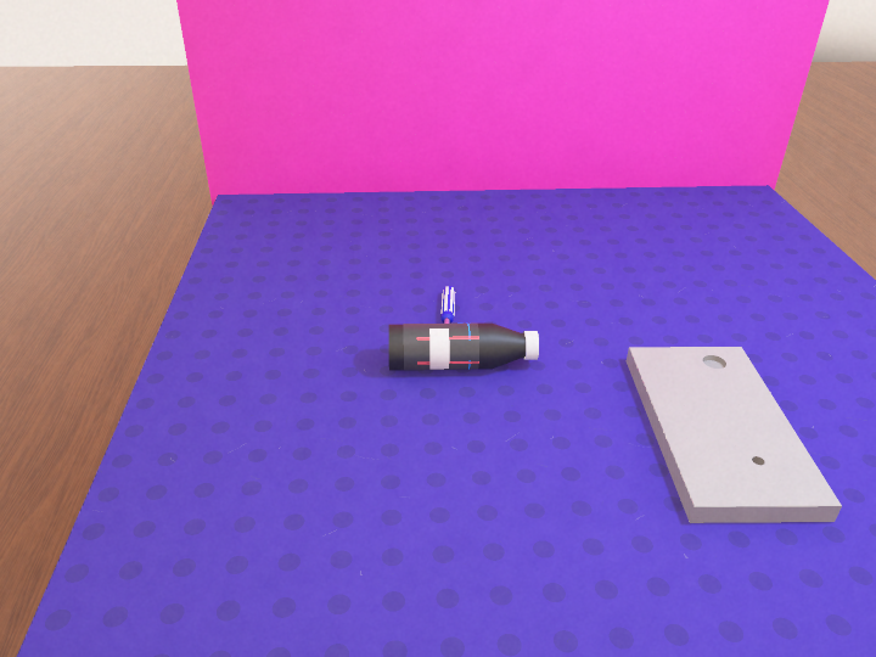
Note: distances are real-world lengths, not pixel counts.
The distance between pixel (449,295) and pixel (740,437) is 35.4 cm.
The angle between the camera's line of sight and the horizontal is 34°.
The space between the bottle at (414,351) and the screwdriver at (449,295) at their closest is 0.9 cm.
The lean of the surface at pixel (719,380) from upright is 90°.
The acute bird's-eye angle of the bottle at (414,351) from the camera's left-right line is 2°.
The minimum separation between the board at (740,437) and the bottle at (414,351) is 9.8 cm.
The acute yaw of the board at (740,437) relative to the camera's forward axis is 2°.
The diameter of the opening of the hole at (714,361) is 2.3 cm.
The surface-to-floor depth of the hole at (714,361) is 0.7 cm.
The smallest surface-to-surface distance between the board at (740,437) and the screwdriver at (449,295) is 18.9 cm.
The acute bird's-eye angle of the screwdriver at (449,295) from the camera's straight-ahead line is 2°.
